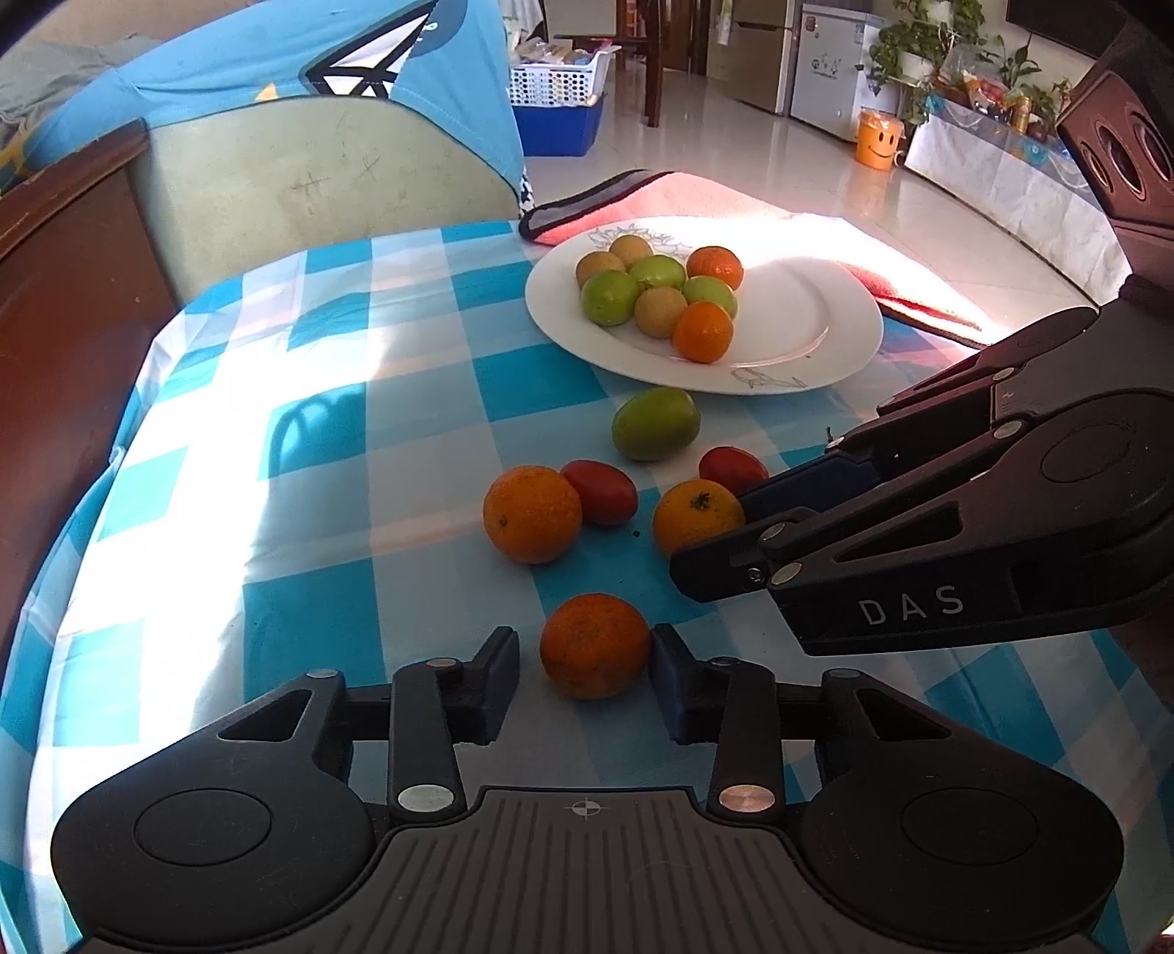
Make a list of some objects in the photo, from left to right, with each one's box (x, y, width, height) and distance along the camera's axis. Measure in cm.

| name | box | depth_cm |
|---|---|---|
| blue cloth | [0, 222, 1174, 732] | 22.9 |
| white plastic basket | [508, 49, 106, 57] | 134.2 |
| blue plastic bin | [513, 96, 92, 61] | 147.9 |
| pink towel | [519, 170, 491, 177] | 30.1 |
| white plate | [525, 217, 358, 178] | 27.9 |
| green jujube fruit | [580, 271, 63, 56] | 26.2 |
| green jujube fruit | [612, 387, 89, 75] | 20.9 |
| green jujube fruit | [628, 255, 59, 35] | 27.7 |
| green jujube fruit | [681, 276, 57, 43] | 26.3 |
| orange smiley bucket | [856, 109, 48, 63] | 166.1 |

